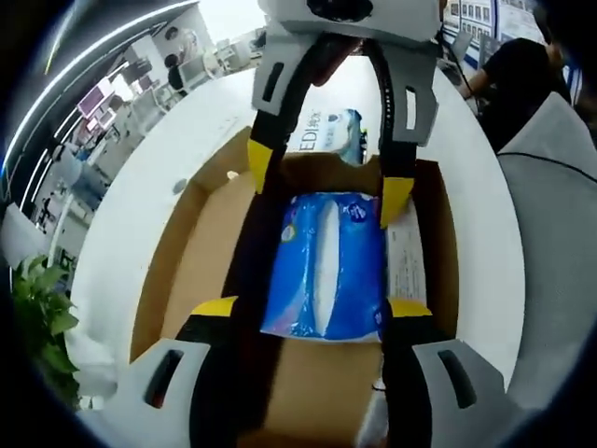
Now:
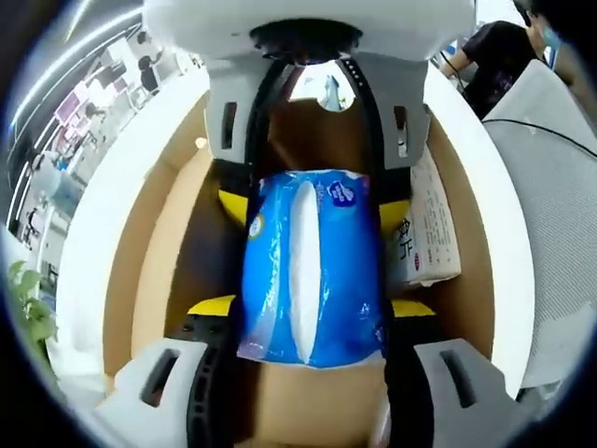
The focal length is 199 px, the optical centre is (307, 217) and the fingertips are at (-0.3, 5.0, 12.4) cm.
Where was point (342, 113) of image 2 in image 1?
[362, 166]
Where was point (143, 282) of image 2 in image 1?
[175, 288]
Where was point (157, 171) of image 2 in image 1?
[189, 193]
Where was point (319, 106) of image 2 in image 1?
[342, 161]
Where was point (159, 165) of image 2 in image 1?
[192, 188]
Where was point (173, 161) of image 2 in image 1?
[206, 185]
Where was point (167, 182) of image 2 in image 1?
[198, 204]
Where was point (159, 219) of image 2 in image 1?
[190, 238]
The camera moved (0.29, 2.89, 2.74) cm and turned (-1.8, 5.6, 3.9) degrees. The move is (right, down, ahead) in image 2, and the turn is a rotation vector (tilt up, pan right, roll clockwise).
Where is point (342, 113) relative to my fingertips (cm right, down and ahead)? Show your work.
Same point in image 1: (362, 166)
Lens distortion: too large to triangulate
Depth by eye ~ 13.8 cm
Right of the camera ~ 2.8 cm
Down from the camera ~ -8.1 cm
From the fingertips = (right, down, depth) - fingertips = (2.8, -8.1, 13.8) - (-0.3, 5.0, 12.4) = (3.1, -13.1, 1.4) cm
If I closed now, would that point be between the fingertips? no
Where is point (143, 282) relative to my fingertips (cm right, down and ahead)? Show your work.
Same point in image 1: (175, 288)
Lens distortion: too large to triangulate
Depth by eye ~ 15.1 cm
Right of the camera ~ -17.8 cm
Down from the camera ~ 7.1 cm
From the fingertips = (right, down, depth) - fingertips = (-17.8, 7.1, 15.1) - (-0.3, 5.0, 12.4) = (-17.5, 2.1, 2.7) cm
If I closed now, would that point be between the fingertips? no
